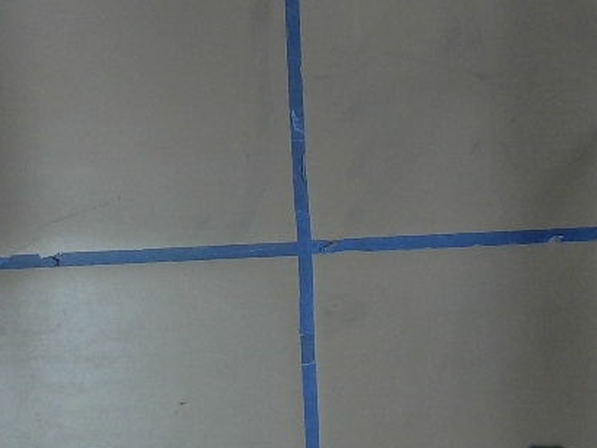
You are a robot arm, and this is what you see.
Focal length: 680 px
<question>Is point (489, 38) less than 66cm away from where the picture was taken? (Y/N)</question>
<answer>Y</answer>
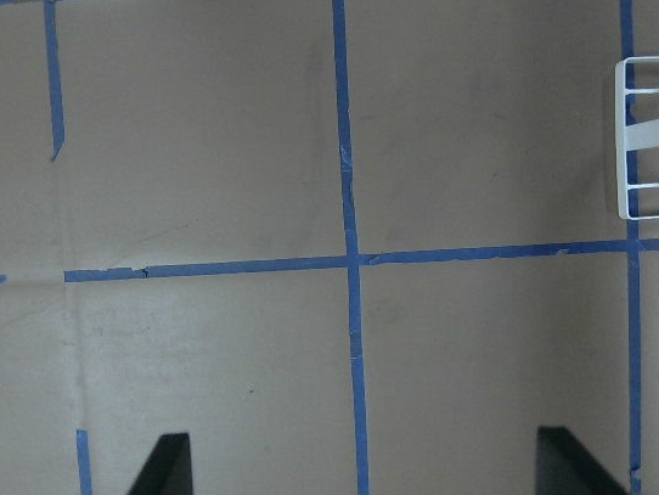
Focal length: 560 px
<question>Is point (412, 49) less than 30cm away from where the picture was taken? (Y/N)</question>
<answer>N</answer>
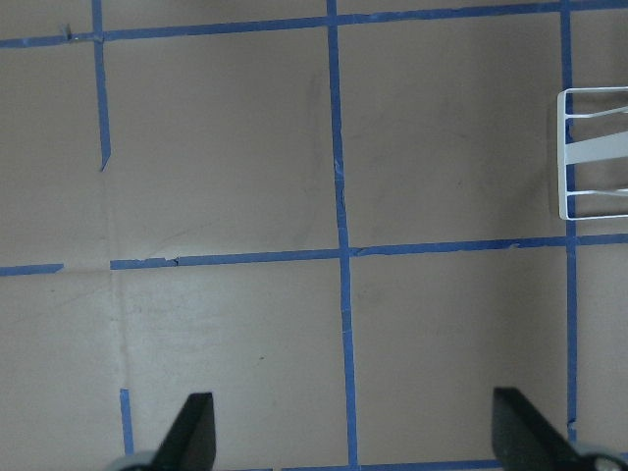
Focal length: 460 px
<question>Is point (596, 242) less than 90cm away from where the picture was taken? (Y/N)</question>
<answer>Y</answer>
